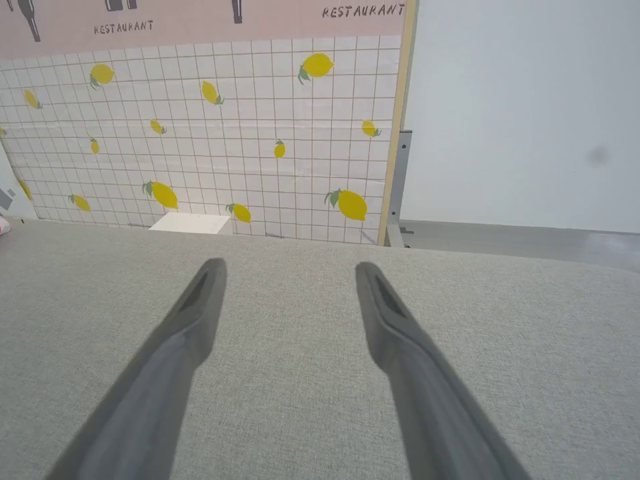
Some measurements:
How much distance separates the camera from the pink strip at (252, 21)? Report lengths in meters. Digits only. 0.746
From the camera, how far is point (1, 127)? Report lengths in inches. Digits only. 37.0
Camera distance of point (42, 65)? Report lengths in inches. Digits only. 32.7
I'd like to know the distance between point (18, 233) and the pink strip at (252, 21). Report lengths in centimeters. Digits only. 66.2
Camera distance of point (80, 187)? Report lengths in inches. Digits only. 40.4
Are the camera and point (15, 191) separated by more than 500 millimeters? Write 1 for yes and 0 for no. 1
